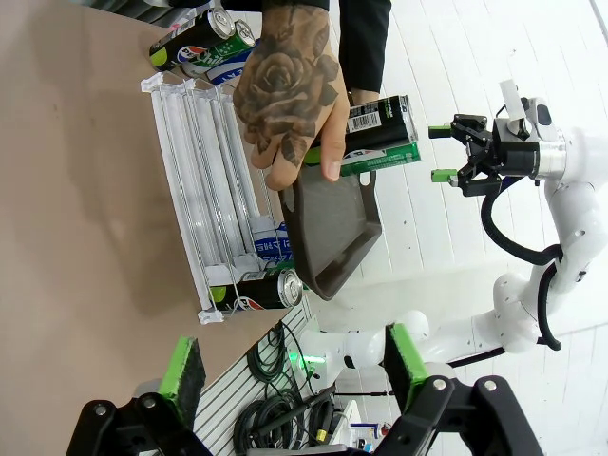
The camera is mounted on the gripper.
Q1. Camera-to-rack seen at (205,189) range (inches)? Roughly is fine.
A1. about 21 inches

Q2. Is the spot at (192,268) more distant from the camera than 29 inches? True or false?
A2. false

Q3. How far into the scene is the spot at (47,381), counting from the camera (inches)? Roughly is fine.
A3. about 10 inches

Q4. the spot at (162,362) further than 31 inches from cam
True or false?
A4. false

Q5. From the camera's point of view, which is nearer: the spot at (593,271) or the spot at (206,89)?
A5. the spot at (206,89)

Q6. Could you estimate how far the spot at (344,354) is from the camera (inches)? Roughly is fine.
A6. about 38 inches

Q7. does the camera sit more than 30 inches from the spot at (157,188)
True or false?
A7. false

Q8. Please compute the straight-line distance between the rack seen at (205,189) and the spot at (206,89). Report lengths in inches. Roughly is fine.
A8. about 8 inches

